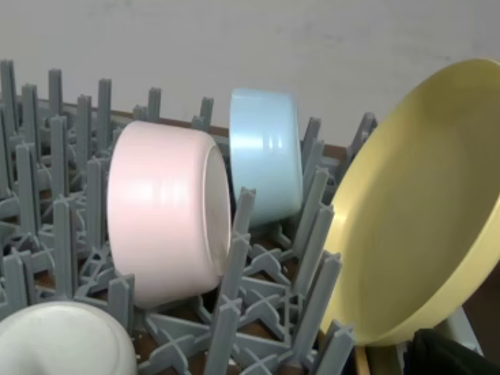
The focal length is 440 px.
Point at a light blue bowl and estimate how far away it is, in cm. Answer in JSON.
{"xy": [264, 132], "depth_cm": 31.7}
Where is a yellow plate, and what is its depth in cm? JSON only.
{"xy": [433, 191], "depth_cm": 27.5}
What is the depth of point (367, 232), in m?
0.324
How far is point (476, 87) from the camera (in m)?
0.251
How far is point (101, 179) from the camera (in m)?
0.315
